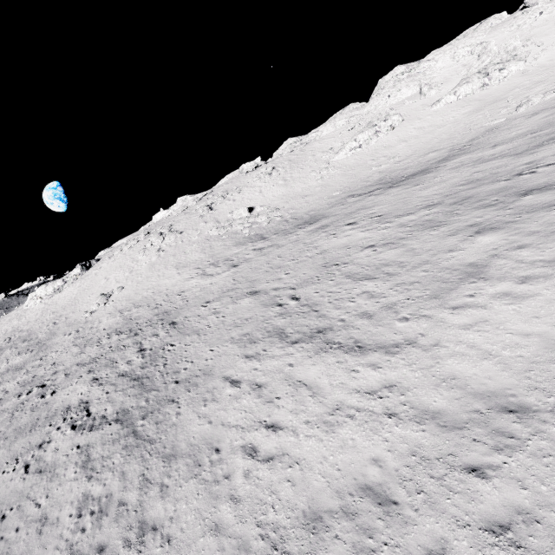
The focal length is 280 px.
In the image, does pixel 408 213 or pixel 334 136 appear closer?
pixel 408 213

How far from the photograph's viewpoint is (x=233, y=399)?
1159 cm

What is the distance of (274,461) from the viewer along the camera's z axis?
8664mm

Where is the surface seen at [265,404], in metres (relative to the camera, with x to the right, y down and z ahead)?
(-0.45, 4.90, 10.71)

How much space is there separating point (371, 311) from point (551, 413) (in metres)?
6.70

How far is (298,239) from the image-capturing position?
25688 mm

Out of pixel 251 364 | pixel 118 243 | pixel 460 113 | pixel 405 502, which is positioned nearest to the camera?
pixel 405 502

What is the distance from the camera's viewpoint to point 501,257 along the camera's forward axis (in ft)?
38.8

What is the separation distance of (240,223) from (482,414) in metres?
34.0

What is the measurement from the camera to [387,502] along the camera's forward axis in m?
6.67

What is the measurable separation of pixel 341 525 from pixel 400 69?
233 feet

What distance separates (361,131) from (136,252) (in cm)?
4109

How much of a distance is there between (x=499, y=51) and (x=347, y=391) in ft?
191

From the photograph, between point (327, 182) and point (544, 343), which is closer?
point (544, 343)

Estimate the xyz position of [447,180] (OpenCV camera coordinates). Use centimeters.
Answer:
(1344, -767, 2200)

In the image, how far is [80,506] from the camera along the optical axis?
9.81m

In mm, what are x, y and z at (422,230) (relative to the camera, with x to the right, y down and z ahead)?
(8751, -2847, 16719)

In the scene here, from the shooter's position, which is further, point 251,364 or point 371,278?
point 371,278

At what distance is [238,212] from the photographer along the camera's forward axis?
131 ft

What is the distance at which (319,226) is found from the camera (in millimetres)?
26594

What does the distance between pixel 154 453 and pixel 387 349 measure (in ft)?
32.1

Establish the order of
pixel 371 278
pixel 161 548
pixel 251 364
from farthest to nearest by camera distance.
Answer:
1. pixel 371 278
2. pixel 251 364
3. pixel 161 548

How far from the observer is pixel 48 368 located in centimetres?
2406
